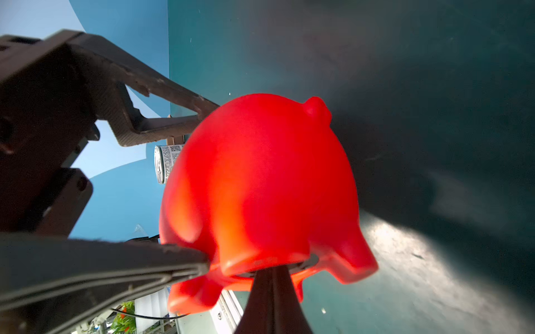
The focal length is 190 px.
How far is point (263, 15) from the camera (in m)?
0.175
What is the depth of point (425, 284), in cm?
9.7
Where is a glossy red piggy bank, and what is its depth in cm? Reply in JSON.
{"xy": [259, 204], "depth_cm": 6.6}
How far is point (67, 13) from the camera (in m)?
0.400
